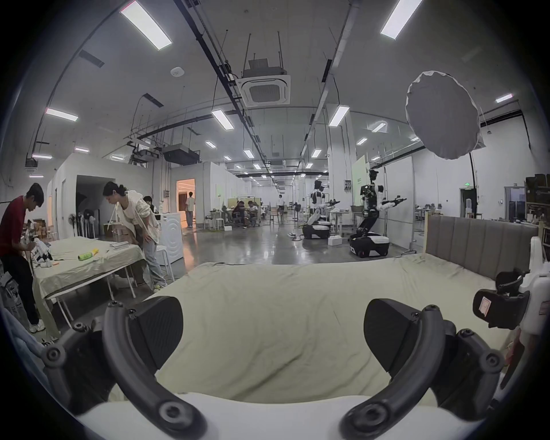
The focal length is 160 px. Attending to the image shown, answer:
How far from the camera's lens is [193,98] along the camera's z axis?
13.959 ft

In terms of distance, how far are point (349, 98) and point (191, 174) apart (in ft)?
25.38

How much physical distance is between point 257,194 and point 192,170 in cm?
340.1

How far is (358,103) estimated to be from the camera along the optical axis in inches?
197.16

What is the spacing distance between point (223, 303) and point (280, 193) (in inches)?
298.64

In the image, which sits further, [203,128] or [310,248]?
[203,128]

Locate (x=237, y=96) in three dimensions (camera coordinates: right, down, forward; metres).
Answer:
(-0.986, -3.243, 3.352)

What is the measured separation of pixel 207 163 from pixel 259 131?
3.17m

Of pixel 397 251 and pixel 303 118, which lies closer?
pixel 397 251

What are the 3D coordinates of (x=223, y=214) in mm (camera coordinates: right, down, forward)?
(-2246, -280, 6926)

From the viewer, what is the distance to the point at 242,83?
234.9cm

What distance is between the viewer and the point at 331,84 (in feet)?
10.63

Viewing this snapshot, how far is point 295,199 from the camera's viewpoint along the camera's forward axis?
7999 millimetres

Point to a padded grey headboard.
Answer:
(477, 247)

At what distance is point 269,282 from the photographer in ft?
2.92

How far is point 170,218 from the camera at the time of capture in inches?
92.43

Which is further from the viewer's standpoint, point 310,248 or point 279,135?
point 279,135

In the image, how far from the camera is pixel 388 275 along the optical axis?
0.81 meters
